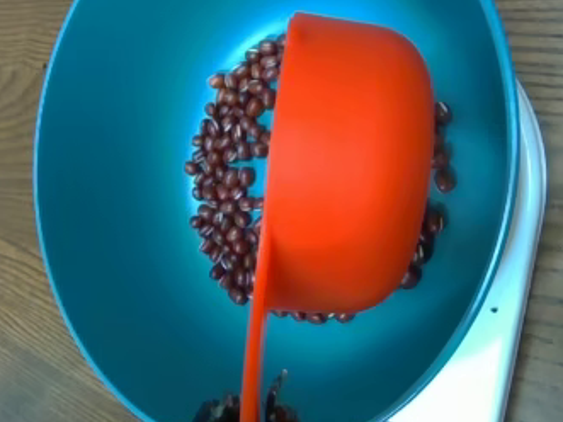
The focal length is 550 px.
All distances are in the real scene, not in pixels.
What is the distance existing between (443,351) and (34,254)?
326mm

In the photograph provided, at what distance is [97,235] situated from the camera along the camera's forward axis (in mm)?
210

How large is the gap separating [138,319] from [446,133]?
127 millimetres

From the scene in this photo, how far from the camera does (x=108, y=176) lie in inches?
8.51

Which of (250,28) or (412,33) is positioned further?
(250,28)

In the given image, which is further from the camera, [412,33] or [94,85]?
[94,85]

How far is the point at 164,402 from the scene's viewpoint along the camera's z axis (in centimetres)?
17.5

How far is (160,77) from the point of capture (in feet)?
0.718

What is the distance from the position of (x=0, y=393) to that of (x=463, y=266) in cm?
36.5

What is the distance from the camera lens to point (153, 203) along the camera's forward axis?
0.228 metres

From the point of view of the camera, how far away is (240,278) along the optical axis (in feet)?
0.724

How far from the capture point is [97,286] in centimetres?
20.2

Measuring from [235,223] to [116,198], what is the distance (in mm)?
49

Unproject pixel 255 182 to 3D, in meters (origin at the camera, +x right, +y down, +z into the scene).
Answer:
(-0.011, -0.011, 0.224)

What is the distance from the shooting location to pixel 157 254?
0.223 meters

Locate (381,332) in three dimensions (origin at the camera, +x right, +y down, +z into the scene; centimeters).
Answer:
(3.3, 4.1, 18.4)

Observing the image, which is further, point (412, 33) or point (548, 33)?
point (548, 33)

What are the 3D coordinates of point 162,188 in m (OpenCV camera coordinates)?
(-0.050, -0.010, 0.230)

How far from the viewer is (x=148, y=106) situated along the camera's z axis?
0.725 feet

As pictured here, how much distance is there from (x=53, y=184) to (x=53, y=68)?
0.042 m

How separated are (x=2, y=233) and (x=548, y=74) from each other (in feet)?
1.184
